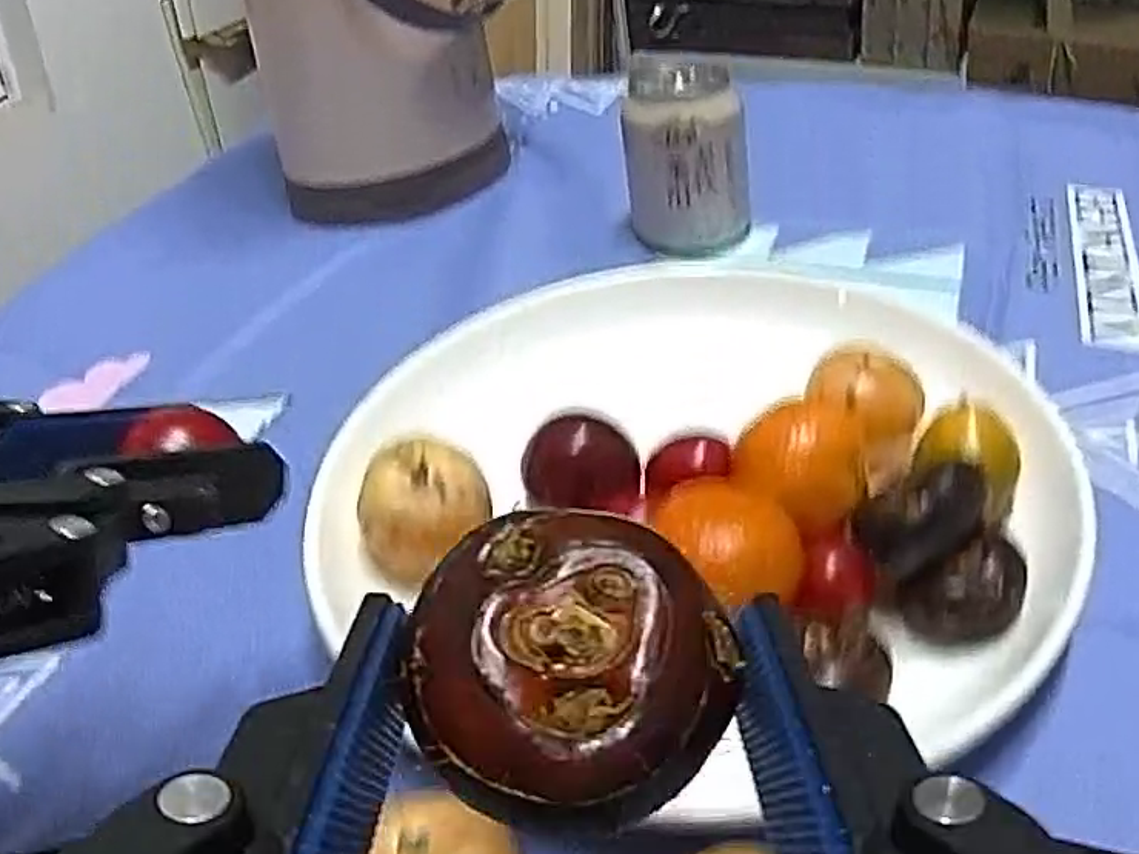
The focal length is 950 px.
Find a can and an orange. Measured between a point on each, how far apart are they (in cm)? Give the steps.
Can: pixel (688, 190), depth ≈ 47.6 cm
Orange: pixel (739, 543), depth ≈ 24.7 cm
Gap across the image ≈ 14.4 cm
Depth gap = 47.6 - 24.7 = 22.9 cm
Total distance = √(gap across the image² + depth gap²) = √(14.4² + 22.9²) = 27.1 cm
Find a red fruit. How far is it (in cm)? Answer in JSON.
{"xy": [159, 433], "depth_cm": 19.9}
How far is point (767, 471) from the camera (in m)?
0.281
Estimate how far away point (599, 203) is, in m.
0.558
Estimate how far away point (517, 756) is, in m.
0.102
